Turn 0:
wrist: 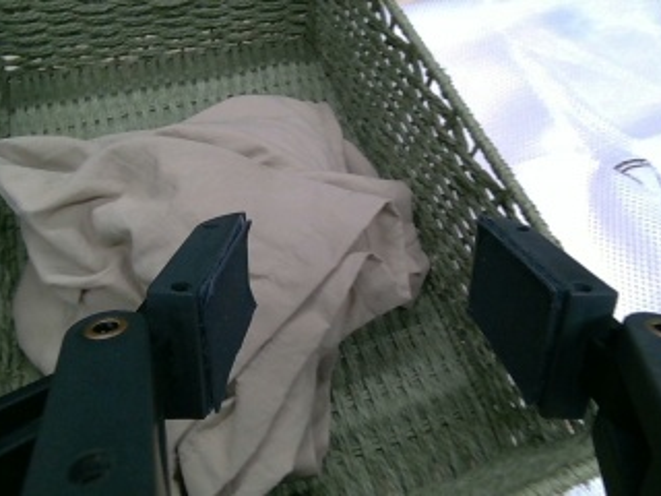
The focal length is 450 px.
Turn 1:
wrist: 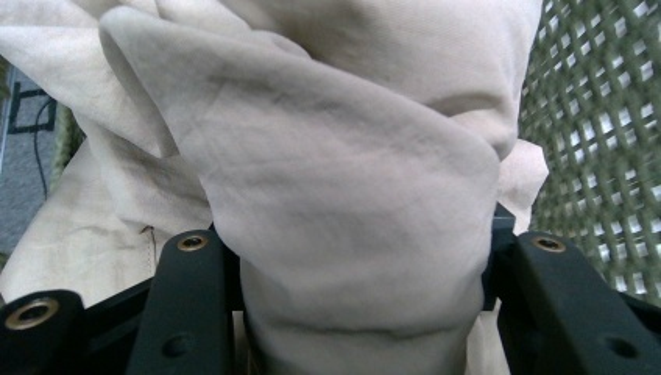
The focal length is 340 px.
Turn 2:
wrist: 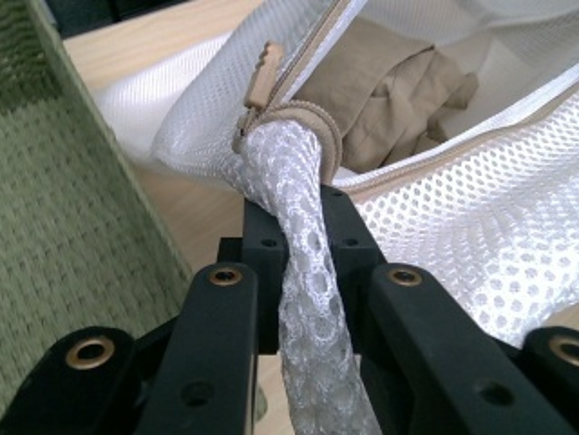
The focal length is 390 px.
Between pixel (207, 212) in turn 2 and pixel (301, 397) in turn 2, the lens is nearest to pixel (301, 397) in turn 2.
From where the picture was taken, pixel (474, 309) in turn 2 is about 5.1 in away.
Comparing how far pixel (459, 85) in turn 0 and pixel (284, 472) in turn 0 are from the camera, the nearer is pixel (284, 472) in turn 0.
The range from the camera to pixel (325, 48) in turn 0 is 14.6 in.
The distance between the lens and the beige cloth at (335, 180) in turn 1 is 2.5 in.
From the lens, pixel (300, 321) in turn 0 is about 7.5 in away.
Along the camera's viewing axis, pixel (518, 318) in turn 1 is 2.9 in out.
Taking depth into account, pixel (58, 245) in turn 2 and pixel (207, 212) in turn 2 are 5.0 in apart.
